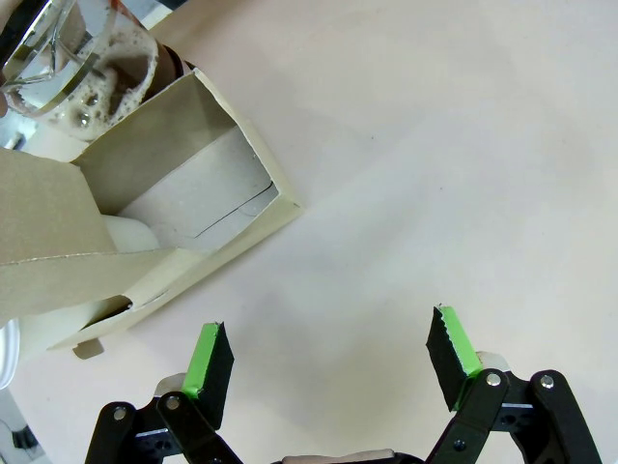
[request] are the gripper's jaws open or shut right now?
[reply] the gripper is open, with a wide gap between its jaws.
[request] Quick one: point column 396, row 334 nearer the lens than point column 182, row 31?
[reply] yes
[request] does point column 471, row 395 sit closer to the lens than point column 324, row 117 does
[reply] yes
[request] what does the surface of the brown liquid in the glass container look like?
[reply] foamy and bubbly
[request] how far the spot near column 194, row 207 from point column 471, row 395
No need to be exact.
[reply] It's about 231 millimeters.
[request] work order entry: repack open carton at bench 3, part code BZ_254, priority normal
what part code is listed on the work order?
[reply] the part code listed is BZ_254.
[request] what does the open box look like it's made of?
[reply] thin cardboard
